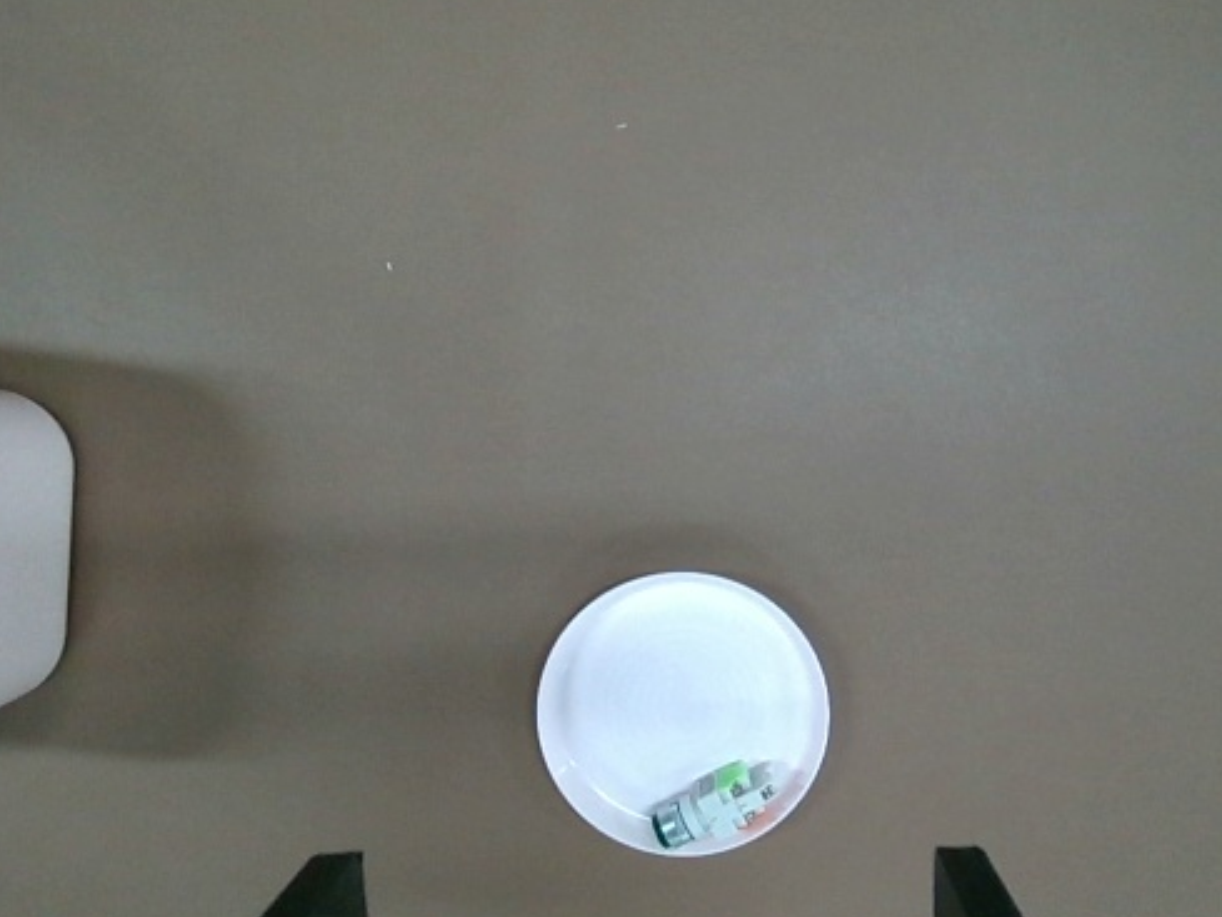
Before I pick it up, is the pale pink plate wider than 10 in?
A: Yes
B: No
B
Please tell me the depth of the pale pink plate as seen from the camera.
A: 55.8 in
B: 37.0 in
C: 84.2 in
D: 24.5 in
D
